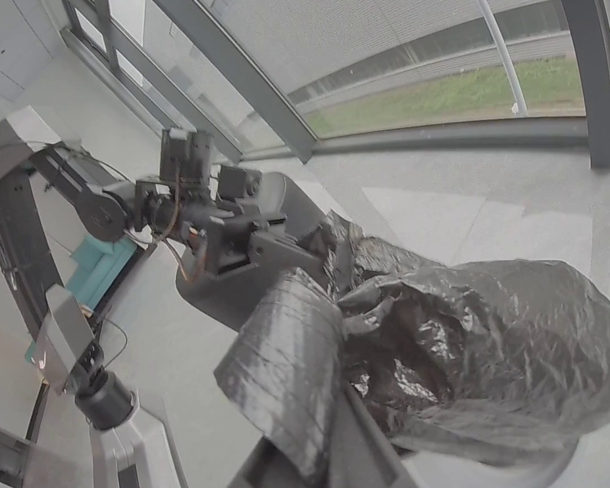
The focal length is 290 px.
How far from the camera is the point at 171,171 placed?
27.0cm

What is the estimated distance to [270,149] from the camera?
2.187 metres

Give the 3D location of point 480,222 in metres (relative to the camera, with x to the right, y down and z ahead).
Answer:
(0.451, -0.050, 0.664)

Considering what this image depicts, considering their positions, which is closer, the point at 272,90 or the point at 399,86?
the point at 399,86

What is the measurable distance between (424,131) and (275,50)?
79.2 centimetres

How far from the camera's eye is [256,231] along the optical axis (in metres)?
0.260

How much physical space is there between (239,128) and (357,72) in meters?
1.500

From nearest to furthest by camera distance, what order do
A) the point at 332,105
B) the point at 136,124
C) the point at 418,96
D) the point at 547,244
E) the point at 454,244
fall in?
the point at 547,244 < the point at 454,244 < the point at 418,96 < the point at 332,105 < the point at 136,124

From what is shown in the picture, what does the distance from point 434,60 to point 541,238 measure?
628mm

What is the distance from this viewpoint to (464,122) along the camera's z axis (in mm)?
858

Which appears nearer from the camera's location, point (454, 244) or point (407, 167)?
point (454, 244)

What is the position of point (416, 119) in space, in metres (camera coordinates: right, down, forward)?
(0.445, -0.493, 1.040)

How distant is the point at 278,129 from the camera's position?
61.90 inches

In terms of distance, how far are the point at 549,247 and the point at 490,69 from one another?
53.6cm

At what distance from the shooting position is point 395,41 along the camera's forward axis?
783mm

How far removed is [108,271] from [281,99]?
274.3cm

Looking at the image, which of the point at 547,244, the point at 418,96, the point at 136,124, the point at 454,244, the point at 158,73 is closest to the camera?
the point at 547,244

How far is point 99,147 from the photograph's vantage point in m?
2.872

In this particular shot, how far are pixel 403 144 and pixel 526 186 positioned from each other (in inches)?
22.12

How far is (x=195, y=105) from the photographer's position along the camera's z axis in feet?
7.862

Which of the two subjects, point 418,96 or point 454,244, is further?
point 418,96

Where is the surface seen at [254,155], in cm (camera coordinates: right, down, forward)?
(-45.6, -77.9, 246.5)

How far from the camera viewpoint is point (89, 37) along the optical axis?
2287mm
